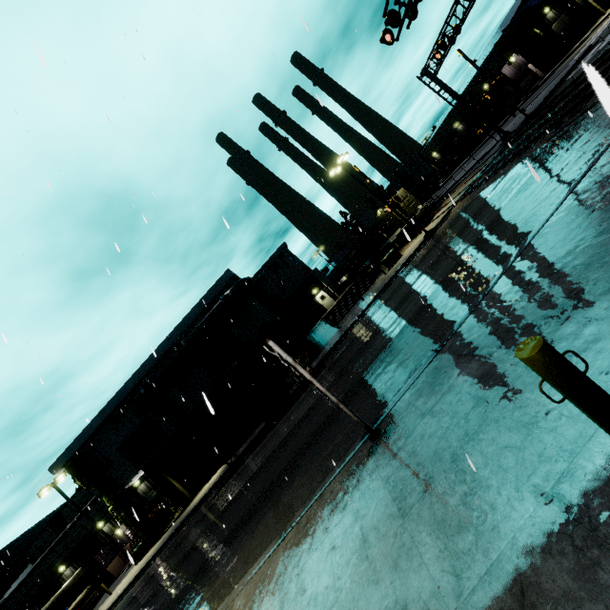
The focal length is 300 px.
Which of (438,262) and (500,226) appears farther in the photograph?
(438,262)

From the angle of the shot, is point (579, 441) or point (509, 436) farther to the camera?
point (509, 436)

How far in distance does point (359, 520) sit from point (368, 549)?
58 centimetres

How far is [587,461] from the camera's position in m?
2.53

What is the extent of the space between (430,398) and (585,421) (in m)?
2.67

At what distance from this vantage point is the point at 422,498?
3779mm

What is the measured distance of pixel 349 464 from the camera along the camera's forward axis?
242 inches

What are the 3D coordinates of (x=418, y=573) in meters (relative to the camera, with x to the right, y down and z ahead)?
(1.15, 2.71, 3.08)

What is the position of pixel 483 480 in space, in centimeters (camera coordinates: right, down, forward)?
(190, 186, 323)

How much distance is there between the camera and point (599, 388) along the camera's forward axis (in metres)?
2.09

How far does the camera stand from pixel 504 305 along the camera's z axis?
555cm

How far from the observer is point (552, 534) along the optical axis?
7.77 ft

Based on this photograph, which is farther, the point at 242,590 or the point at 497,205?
the point at 497,205

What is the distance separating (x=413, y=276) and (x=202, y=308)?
56.7 feet

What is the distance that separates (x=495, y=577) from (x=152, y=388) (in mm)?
26687

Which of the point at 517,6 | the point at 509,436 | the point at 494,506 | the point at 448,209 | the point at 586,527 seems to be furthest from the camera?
the point at 517,6

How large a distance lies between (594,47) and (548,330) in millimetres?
33412

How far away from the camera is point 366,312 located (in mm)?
21766

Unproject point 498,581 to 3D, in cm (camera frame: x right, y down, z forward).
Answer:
(154, 222, 244)

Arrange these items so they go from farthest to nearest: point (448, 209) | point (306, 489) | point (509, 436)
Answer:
point (448, 209) > point (306, 489) > point (509, 436)

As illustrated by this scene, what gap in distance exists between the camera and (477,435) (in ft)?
12.5

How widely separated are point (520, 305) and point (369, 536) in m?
4.26

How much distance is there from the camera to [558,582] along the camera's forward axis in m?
2.13
